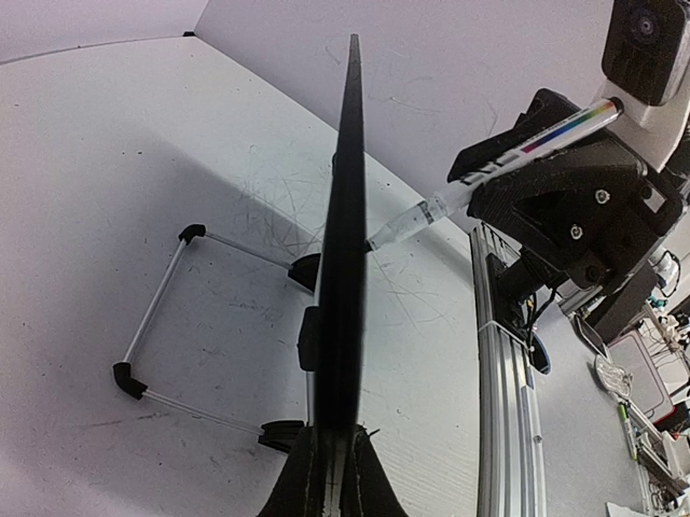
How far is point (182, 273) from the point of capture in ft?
0.905

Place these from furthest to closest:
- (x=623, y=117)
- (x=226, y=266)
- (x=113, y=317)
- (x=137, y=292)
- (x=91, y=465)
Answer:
(x=226, y=266) → (x=137, y=292) → (x=113, y=317) → (x=91, y=465) → (x=623, y=117)

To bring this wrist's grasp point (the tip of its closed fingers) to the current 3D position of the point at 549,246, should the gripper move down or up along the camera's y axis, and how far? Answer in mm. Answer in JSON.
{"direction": "up", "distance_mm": 54}

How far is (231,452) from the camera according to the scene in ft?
0.668

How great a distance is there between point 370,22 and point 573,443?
2.620 feet

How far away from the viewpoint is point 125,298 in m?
0.230

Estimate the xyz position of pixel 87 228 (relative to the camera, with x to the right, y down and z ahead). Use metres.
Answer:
(-0.196, -0.018, 0.245)

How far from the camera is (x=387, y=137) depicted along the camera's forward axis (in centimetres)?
68.2

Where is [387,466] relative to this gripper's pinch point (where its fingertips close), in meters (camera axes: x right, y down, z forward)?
(0.041, 0.120, 0.164)

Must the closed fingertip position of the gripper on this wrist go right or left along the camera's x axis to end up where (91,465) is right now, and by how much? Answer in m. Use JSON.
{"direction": "left", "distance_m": 0.135}

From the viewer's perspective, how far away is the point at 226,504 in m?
0.177

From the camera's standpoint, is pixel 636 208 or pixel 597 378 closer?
pixel 636 208

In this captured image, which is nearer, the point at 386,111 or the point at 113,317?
the point at 113,317

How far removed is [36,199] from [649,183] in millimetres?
405

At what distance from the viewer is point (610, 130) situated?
0.131 meters

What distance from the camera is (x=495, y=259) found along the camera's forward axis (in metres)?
0.627

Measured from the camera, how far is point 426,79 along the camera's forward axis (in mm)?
615

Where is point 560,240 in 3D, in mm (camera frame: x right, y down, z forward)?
(106, -5, 151)

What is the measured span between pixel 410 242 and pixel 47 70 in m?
0.559

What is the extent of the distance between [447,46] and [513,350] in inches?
20.77

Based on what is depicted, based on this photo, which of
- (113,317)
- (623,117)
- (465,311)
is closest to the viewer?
(623,117)

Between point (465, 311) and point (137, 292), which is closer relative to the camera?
point (137, 292)

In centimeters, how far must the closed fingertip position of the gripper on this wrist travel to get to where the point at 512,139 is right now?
12.9

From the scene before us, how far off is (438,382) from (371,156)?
0.478m

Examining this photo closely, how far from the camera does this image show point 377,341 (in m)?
0.352

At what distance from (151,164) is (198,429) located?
10.28 inches

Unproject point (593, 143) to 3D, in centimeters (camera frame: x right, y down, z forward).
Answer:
(10.9, -4.6, 12.5)
